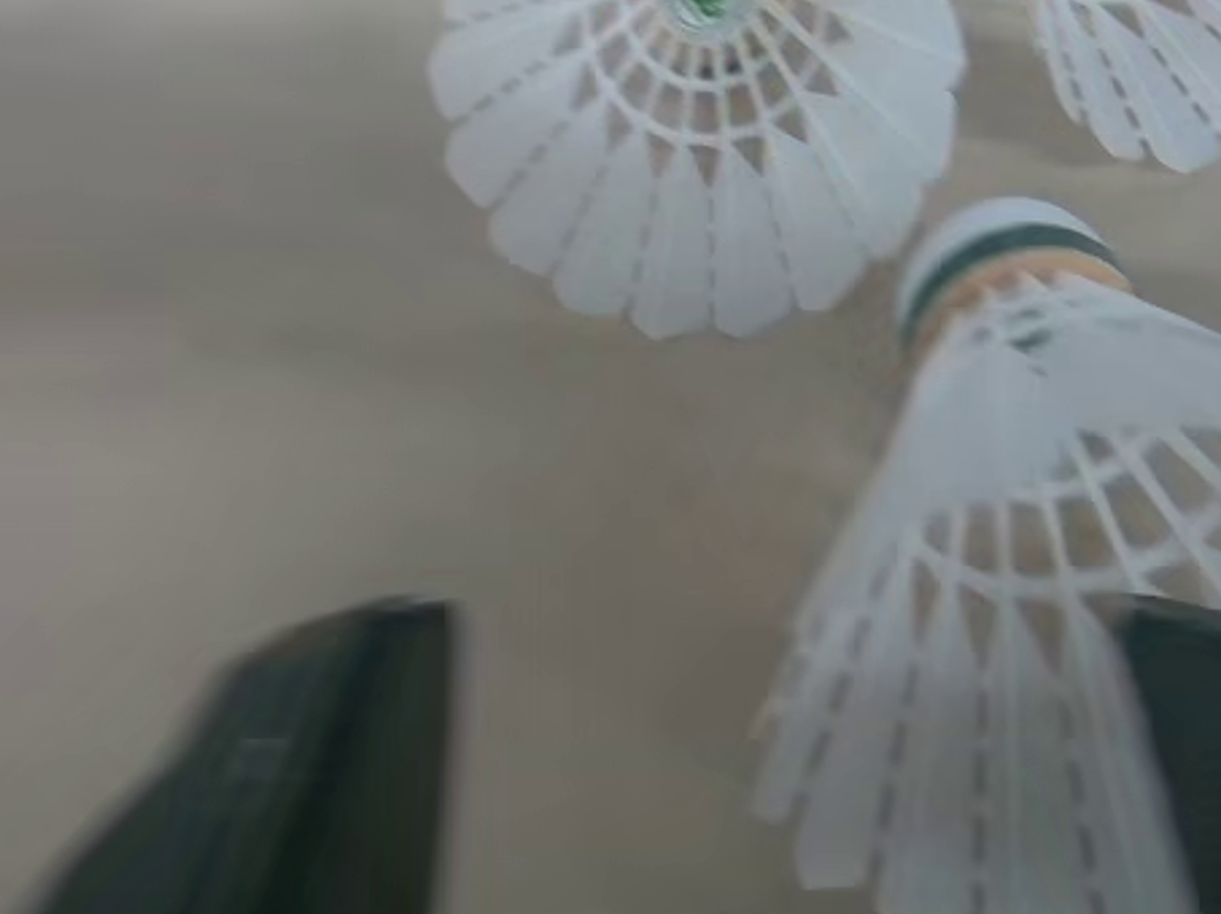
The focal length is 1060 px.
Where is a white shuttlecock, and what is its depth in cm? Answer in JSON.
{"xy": [696, 76], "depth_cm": 15.1}
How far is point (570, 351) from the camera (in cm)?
13.2
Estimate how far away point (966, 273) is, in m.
0.121
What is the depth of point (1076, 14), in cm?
13.7
